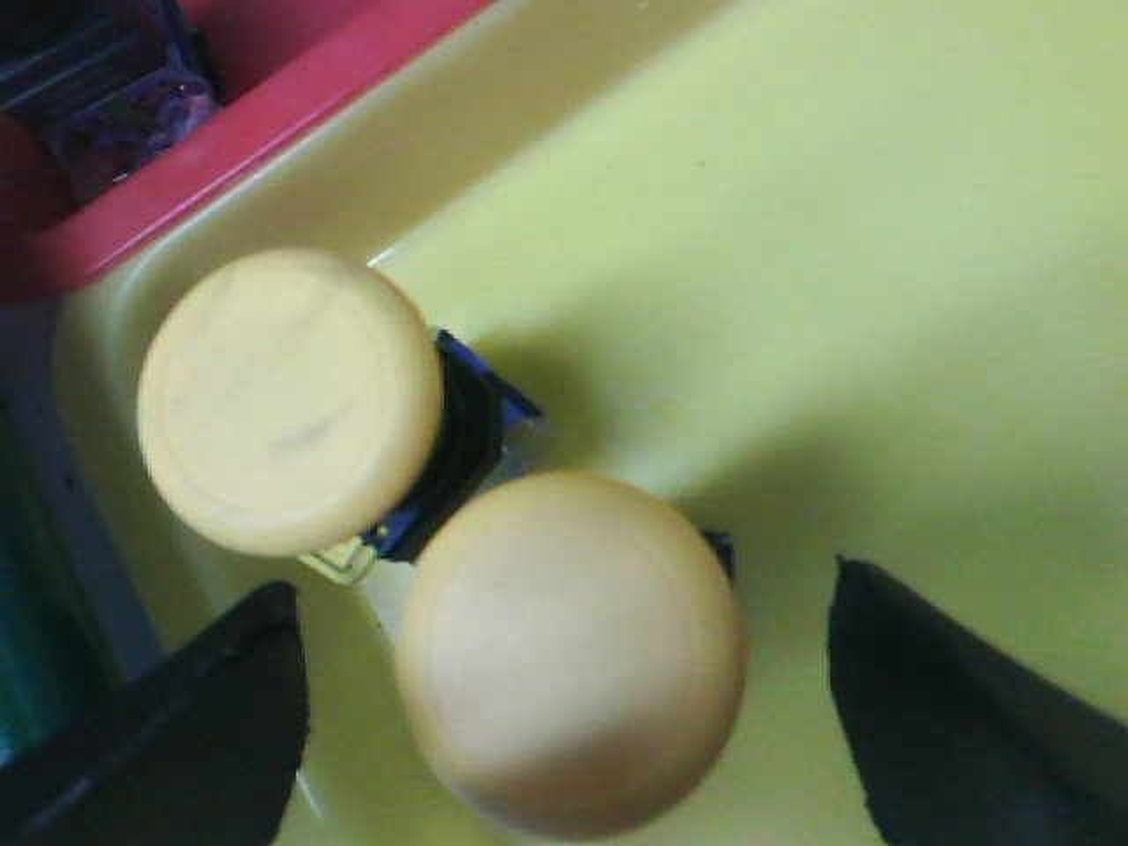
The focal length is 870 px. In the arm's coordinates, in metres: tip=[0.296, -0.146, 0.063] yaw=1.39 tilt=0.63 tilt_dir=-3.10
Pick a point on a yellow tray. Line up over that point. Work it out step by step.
Yellow tray: pixel (883, 265)
Where the gripper would land: (580, 641)
Error right in the image ~ 0.054 m
Error up in the image ~ 0.071 m
Image right, in the arm's axes = (cos(yaw), sin(yaw)) = (cos(1.39), sin(1.39)) = (0.180, 0.984)
Image up, in the arm's axes = (-sin(yaw), cos(yaw)) = (-0.984, 0.180)
Move = error right * image right + error up * image up = 0.054 * (0.180, 0.984) + 0.071 * (-0.984, 0.180) = (-0.060, 0.066) m
New position = tip + move = (0.296, -0.146) + (-0.060, 0.066) = (0.236, -0.080) m
Length of the move = sqrt((-0.060)**2 + 0.066**2) = 0.089 m
Lined up to begin with (within 0.02 m)? 0.089 >= 0.02, so no
